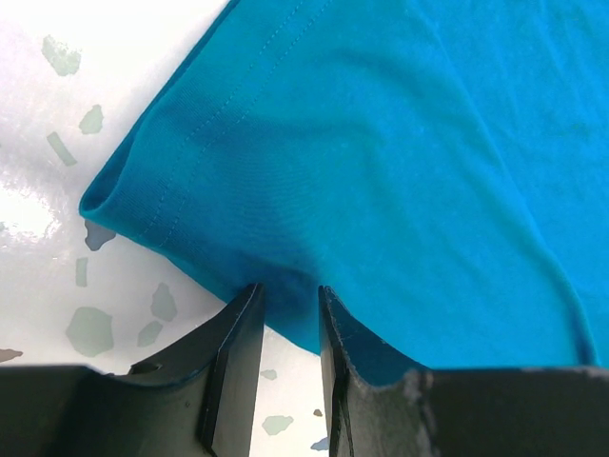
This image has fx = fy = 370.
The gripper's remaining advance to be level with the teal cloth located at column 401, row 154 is 5.3 centimeters.
